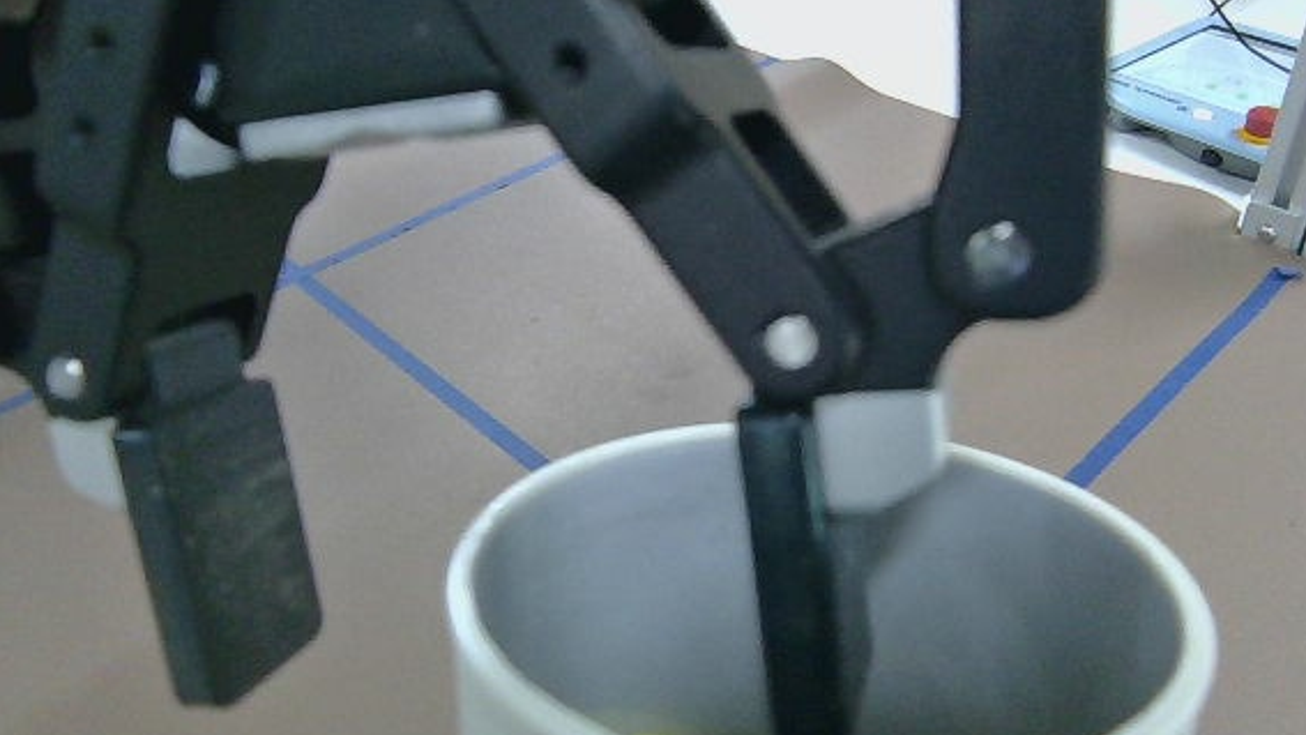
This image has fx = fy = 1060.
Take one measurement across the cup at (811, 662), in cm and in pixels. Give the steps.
Physical size ≈ 8.2 cm
Edges: (457, 662), (1215, 662)
Size in the image = 1215 - 457 = 758 px
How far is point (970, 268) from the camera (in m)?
0.099
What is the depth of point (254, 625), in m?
0.146
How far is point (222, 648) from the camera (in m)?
0.141
